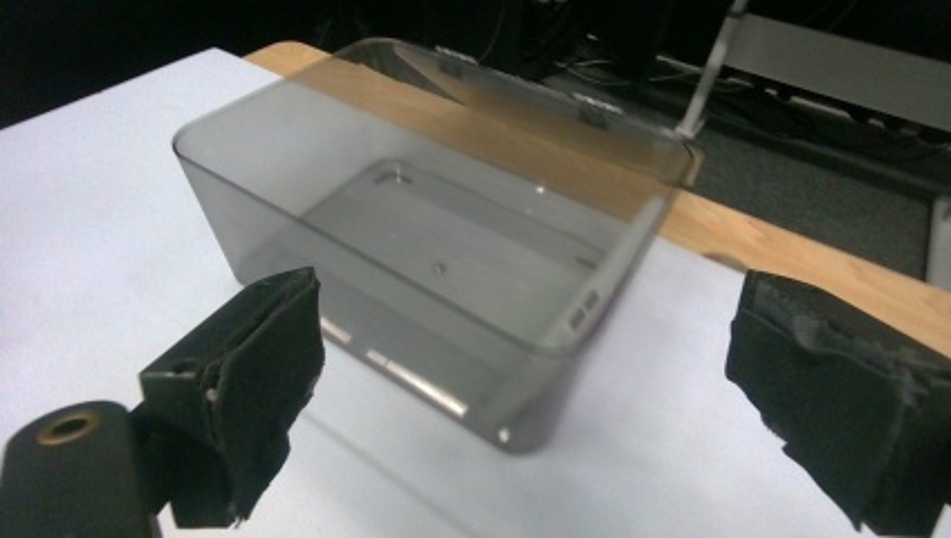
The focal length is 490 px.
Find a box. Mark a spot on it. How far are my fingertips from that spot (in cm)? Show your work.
Where the fingertips would meet: at (513, 296), depth ~ 11.2 cm
Box: at (463, 189), depth ~ 38.4 cm
Ahead = object depth - fingertip depth = 38.4 - 11.2 = 27.2 cm
Right of the fingertips ~ -1.8 cm
Down from the fingertips ~ -6.8 cm
Straight-line distance = sqrt(ahead**2 + right**2 + down**2) = sqrt(27.2**2 + (-1.8)**2 + (-6.8)**2) = 28.1 cm
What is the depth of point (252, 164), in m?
0.299
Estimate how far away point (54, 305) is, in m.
0.288
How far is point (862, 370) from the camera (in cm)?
6.5
